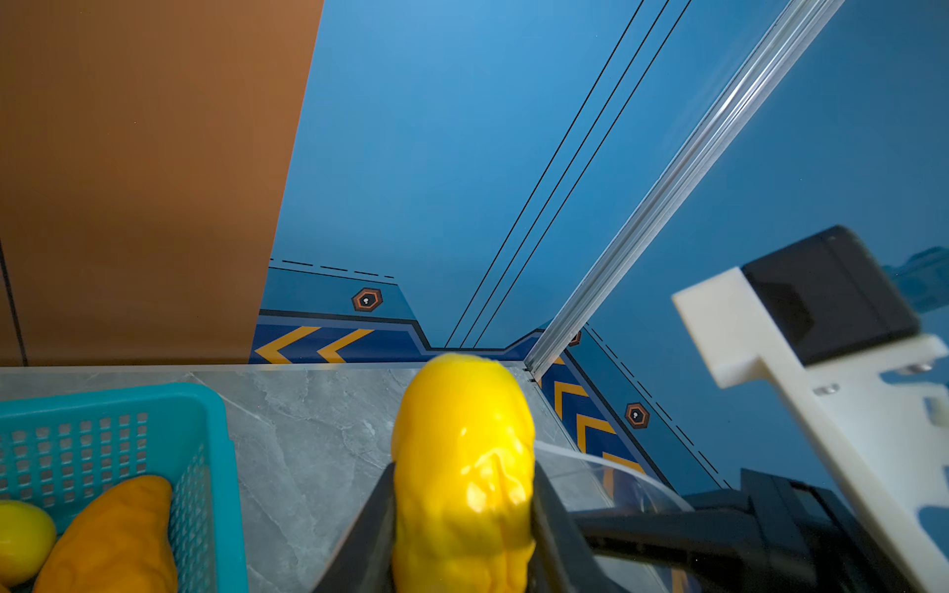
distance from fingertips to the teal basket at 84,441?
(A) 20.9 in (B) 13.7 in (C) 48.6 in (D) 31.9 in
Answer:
(B)
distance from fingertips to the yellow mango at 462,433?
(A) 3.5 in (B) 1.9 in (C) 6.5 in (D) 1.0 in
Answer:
(D)
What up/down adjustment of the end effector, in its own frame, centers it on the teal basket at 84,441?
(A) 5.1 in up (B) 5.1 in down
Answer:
(B)
